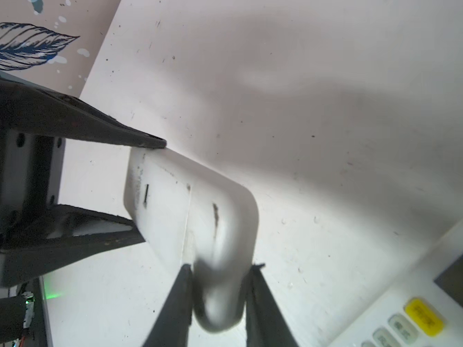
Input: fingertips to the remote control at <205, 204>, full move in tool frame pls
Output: left 0.005 m, up 0.025 m and forward 0.011 m
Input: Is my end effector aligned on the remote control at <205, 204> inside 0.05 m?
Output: yes
